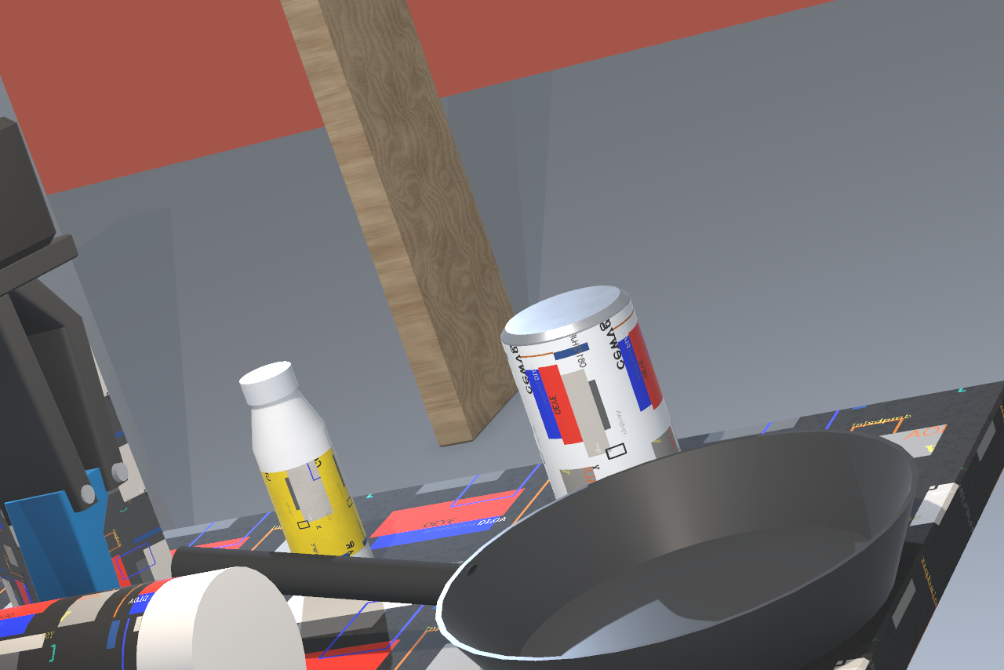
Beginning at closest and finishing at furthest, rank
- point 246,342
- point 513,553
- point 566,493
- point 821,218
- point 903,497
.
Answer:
point 903,497 → point 513,553 → point 566,493 → point 821,218 → point 246,342

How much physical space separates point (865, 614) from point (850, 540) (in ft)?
0.318

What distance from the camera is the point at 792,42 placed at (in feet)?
18.701

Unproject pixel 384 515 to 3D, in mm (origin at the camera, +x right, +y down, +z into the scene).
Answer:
(-69, 106, 1665)

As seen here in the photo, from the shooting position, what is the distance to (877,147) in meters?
4.696

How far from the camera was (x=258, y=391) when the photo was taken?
1546mm

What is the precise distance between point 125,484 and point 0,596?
29.4 cm

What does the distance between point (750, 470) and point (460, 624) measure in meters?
0.182

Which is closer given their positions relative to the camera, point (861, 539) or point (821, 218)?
point (861, 539)

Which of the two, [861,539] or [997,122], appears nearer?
[861,539]

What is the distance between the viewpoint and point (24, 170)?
0.663m

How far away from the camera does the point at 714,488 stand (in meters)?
1.450

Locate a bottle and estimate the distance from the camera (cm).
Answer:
(301,467), 155.2 cm

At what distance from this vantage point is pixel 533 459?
3.751 metres

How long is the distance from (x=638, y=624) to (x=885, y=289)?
262.9 centimetres

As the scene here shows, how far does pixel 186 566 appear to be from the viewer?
147.1 centimetres

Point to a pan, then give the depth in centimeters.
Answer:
(657, 562), 144.1 centimeters

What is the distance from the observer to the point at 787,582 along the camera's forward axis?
1.360 meters

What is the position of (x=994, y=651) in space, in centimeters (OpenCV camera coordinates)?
(47.7, 30.7, 274.2)
